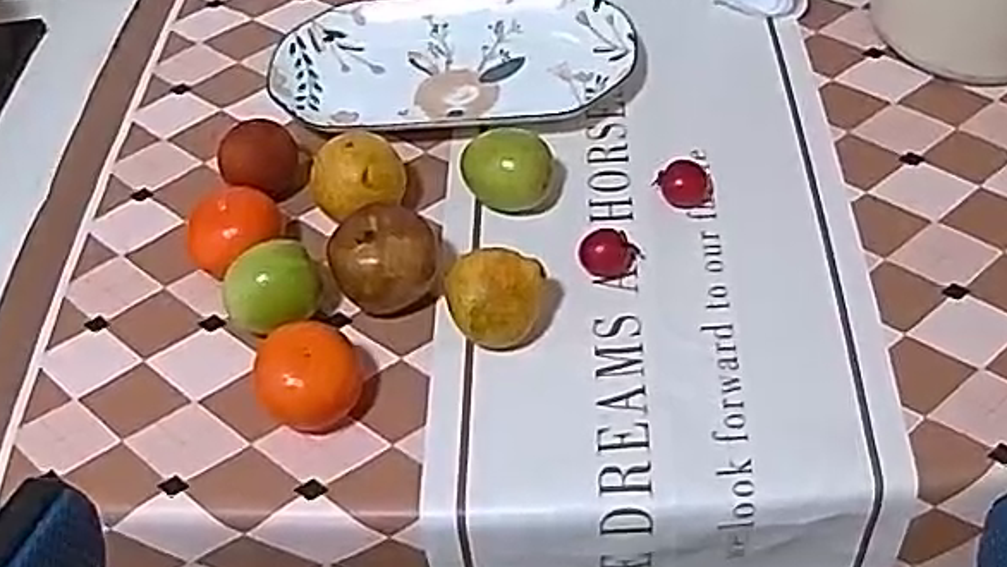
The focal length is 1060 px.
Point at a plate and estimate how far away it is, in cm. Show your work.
Position in the image: (502, 54)
Endpoints: (268, 70), (638, 51)
Size in the image = √((638 - 268)² + (70 - 51)²) = 370 px
Physical size ≈ 28.5 cm
Distance = focal length · physical size / size in the image = 1060 · 28.5 / 370 = 81.6 cm
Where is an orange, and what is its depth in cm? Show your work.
Position in the image: (310, 371)
Endpoints: (258, 350), (360, 401)
Size in the image = √((360 - 258)² + (401 - 350)²) = 114 px
Physical size ≈ 6.5 cm
Distance = focal length · physical size / size in the image = 1060 · 6.5 / 114 = 60.4 cm
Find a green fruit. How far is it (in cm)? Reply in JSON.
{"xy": [511, 170], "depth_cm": 68.1}
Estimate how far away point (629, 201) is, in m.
0.708
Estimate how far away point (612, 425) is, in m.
0.583
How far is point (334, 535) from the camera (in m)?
0.556
